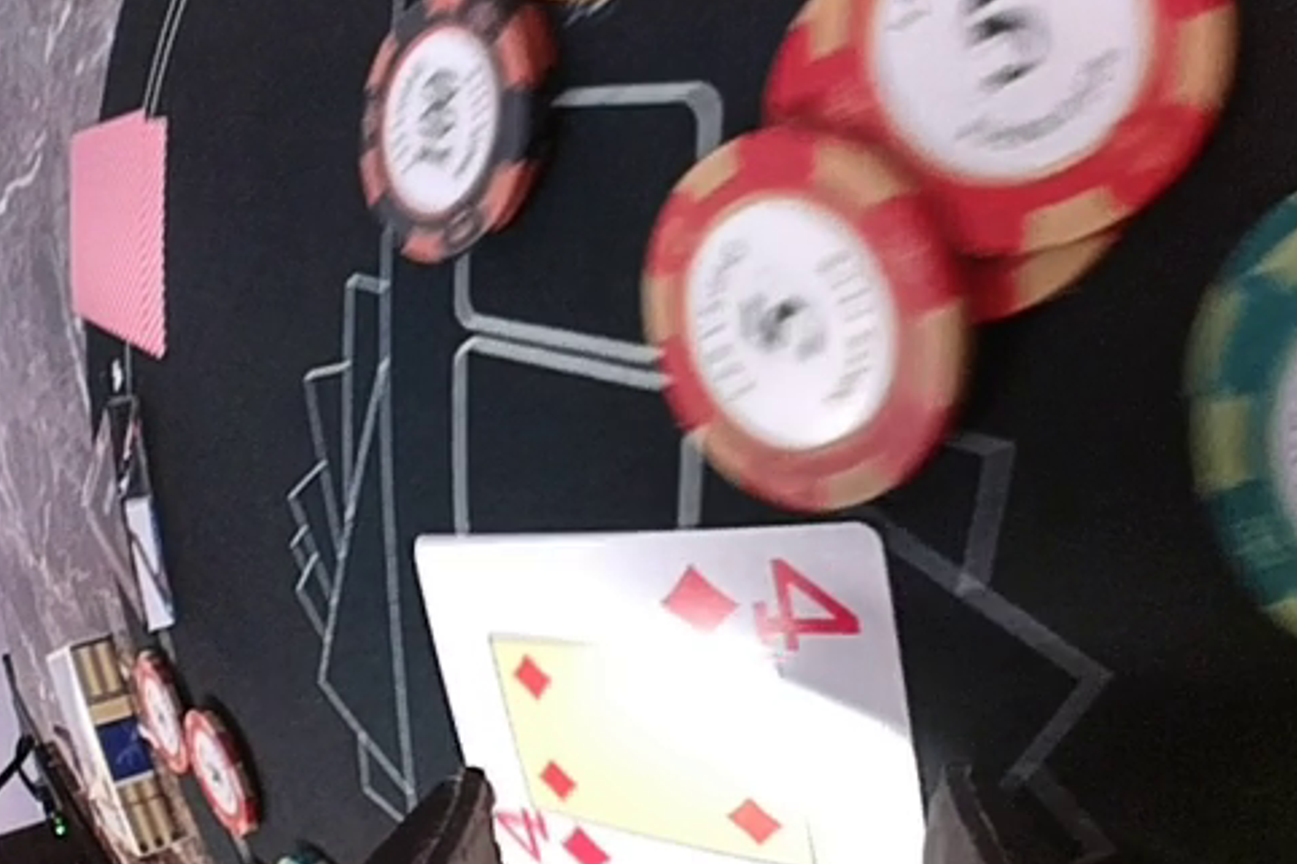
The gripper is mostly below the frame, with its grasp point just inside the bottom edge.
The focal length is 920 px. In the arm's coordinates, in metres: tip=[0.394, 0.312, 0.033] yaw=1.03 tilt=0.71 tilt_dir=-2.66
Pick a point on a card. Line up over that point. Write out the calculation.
Card: pixel (676, 703)
Going straight down, the gripper lands at: (793, 763)
Error right in the image ~ -0.019 m
Error up in the image ~ 0.004 m
Image right, in the arm's axes = (cos(yaw), sin(yaw)) = (cos(1.03), sin(1.03)) = (0.515, 0.857)
Image up, in the arm's axes = (-sin(yaw), cos(yaw)) = (-0.857, 0.515)
Move = error right * image right + error up * image up = -0.019 * (0.515, 0.857) + 0.004 * (-0.857, 0.515) = (-0.013, -0.014) m
Goal = tip + move = (0.394, 0.312) + (-0.013, -0.014) = (0.381, 0.298) m
Distance to move = sqrt((-0.013)**2 + (-0.014)**2) = 0.019 m
Already lined up (within 0.02 m)? 0.019 < 0.02, so yes
